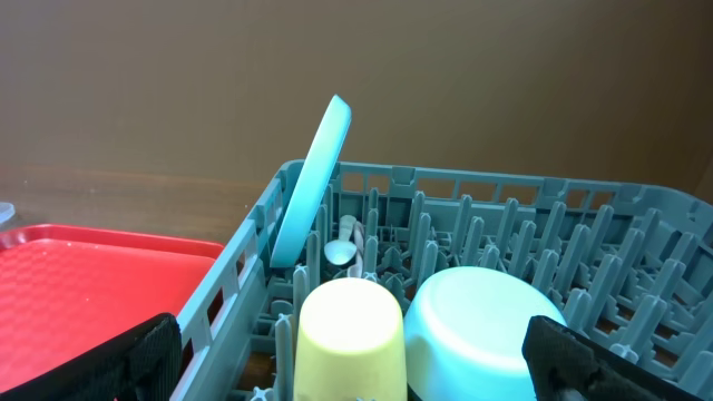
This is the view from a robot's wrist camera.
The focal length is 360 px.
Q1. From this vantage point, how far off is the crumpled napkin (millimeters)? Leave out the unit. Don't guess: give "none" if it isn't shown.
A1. none

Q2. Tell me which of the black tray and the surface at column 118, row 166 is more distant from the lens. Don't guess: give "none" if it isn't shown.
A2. none

